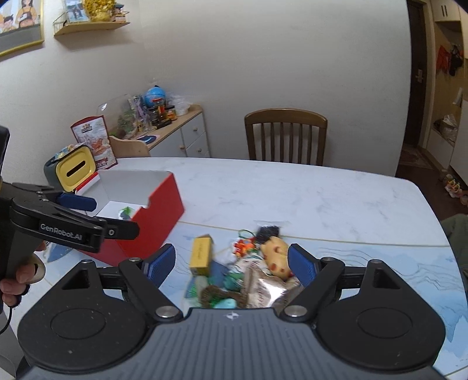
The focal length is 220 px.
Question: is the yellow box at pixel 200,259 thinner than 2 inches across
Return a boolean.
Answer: true

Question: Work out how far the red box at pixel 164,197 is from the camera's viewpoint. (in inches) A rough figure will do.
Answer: 17 inches

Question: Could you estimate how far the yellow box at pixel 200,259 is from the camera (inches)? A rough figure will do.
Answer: 14 inches

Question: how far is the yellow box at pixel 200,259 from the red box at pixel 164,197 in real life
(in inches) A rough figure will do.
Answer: 6 inches

